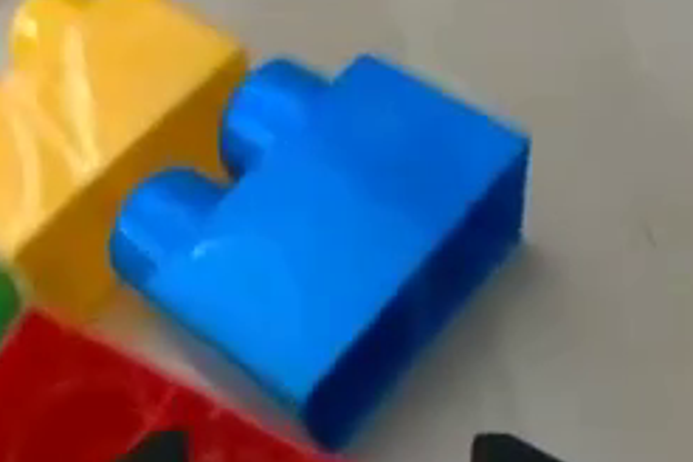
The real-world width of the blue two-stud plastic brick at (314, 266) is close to six centimetres.
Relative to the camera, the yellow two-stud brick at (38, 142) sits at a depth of eighteen centimetres.
